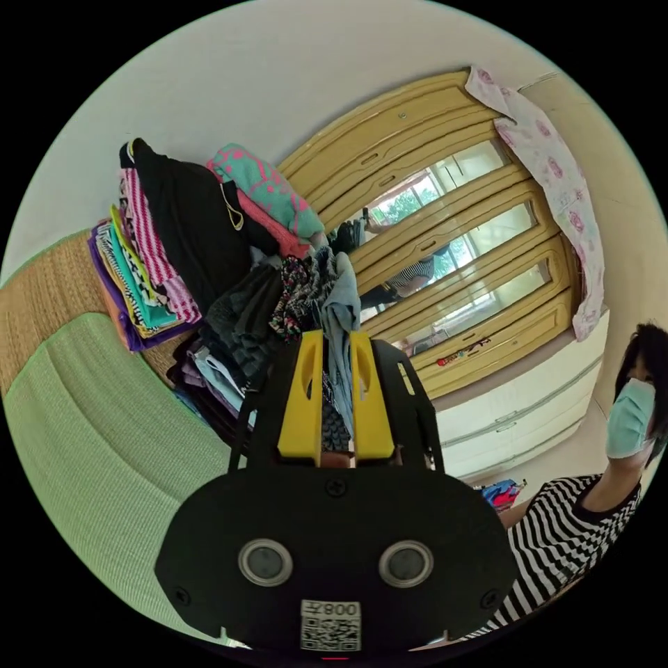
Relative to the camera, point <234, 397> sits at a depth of 358 millimeters.
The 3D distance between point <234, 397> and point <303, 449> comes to 365 millimeters.
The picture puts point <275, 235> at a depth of 570 millimeters.
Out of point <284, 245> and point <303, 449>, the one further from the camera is point <284, 245>.
